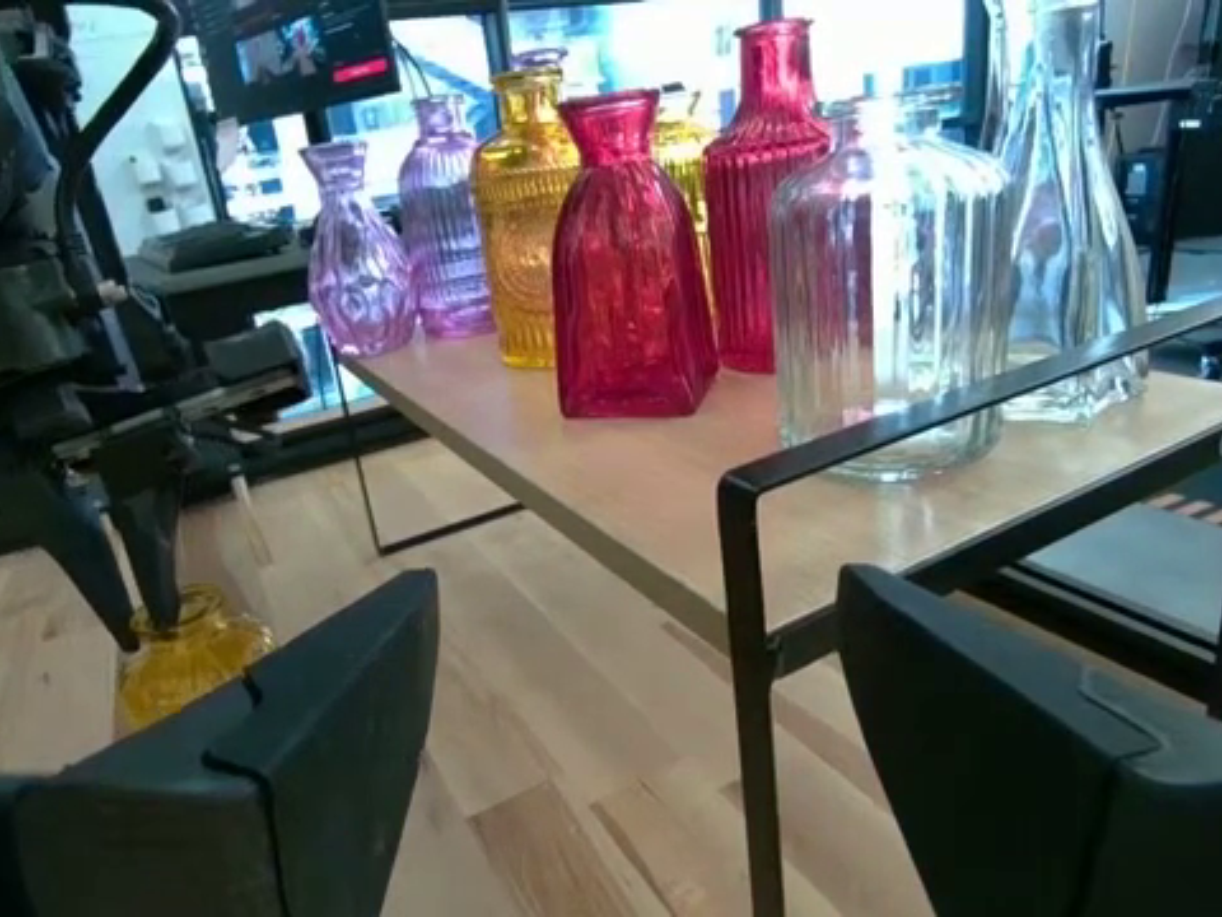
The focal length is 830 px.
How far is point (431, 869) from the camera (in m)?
0.31
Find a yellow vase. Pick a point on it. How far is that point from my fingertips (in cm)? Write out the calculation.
Where the fingertips would meet: pixel (643, 602), depth ≈ 10.9 cm
Yellow vase: pixel (528, 161), depth ≈ 35.7 cm
Ahead = object depth - fingertip depth = 35.7 - 10.9 = 24.8 cm
Right of the fingertips ≈ -2.6 cm
Down from the fingertips ≈ -14.9 cm
Distance = sqrt(ahead^2 + right^2 + down^2) = sqrt(24.8^2 + (-2.6)^2 + (-14.9)^2) = 29.0 cm
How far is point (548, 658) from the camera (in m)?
0.42
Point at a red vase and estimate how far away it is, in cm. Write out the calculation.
Pixel: (635, 345)
Opposite edges: (553, 260), (695, 251)
Size in the image = sqrt((695 - 553)^2 + (260 - 251)^2) = 142 px
Real size ≈ 5.1 cm
Distance = focal length * real size / size in the image = 830 * 5.1 / 142 = 29.8 cm
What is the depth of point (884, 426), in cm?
17.1
